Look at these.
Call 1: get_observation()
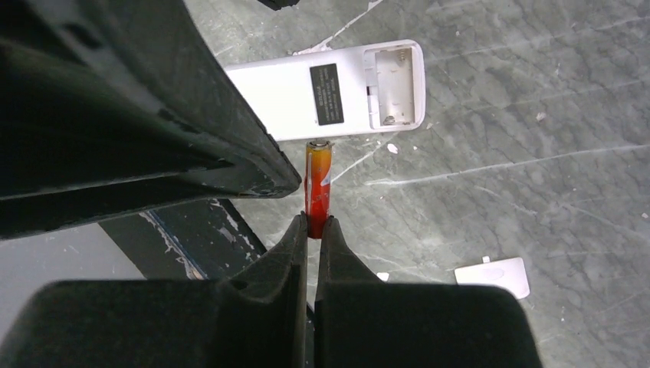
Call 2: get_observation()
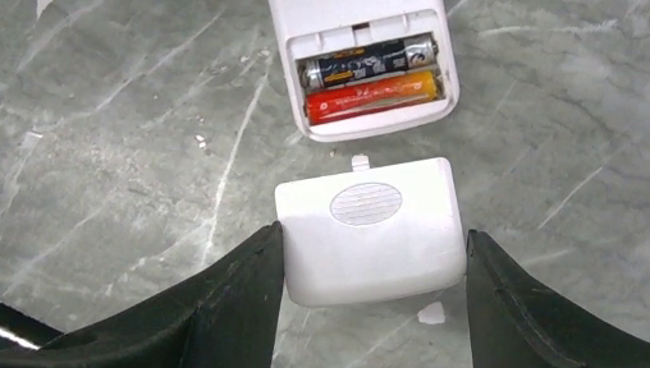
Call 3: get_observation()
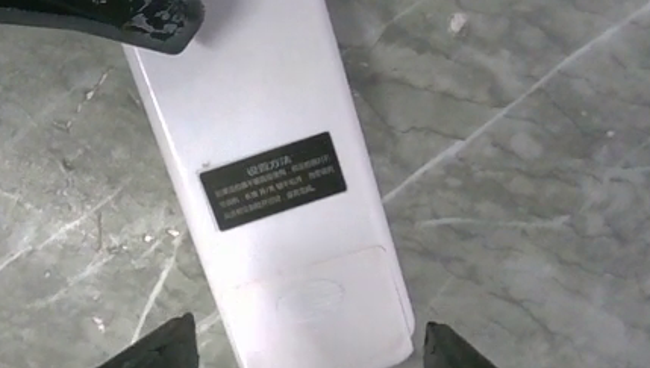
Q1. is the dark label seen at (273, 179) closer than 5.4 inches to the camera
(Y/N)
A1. N

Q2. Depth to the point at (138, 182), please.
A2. About 7.8 inches

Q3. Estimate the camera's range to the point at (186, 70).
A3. About 6.9 inches

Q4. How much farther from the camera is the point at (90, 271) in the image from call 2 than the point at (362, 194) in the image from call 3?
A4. 1.4 inches

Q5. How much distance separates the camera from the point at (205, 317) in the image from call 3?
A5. About 8.0 inches

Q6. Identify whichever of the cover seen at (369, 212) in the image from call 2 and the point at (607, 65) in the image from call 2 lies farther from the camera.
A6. The point at (607, 65) in the image from call 2

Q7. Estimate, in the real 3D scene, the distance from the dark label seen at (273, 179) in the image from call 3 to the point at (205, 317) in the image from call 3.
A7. About 2.2 inches

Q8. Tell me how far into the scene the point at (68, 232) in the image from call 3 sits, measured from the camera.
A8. About 7.9 inches

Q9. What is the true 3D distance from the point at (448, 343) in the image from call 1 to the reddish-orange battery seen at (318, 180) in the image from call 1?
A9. About 4.1 inches

